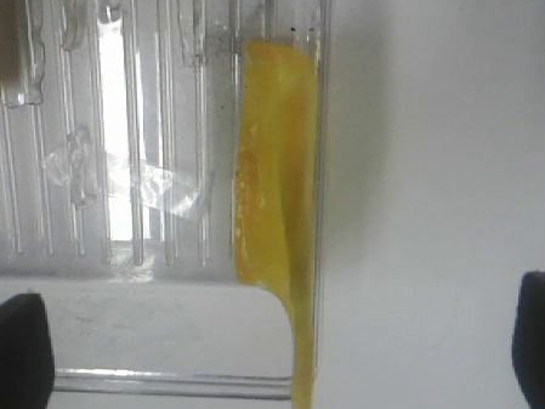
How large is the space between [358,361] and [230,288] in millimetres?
57

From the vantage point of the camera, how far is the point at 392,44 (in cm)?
19.6

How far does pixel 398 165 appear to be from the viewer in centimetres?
20.9

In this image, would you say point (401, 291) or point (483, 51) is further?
point (401, 291)

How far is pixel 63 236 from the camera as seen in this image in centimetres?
21.6

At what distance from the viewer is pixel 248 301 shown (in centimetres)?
22.7

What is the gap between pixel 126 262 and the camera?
0.217 m

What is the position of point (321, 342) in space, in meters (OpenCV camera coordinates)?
(0.018, 0.052, 0.231)

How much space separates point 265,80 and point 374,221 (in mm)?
66

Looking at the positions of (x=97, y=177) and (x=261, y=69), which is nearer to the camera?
(x=261, y=69)

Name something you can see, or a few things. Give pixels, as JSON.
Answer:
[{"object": "cheese square", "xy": [276, 177]}]

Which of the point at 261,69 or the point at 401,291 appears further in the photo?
the point at 401,291

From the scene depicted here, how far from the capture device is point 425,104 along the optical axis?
202 mm

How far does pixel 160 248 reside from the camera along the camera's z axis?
0.213 metres

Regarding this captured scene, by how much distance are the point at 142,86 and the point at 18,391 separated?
12.0 centimetres

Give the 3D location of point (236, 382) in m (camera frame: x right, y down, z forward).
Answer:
(-0.014, 0.068, 0.239)

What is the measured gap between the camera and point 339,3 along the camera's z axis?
0.635 feet

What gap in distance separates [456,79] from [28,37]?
0.470ft
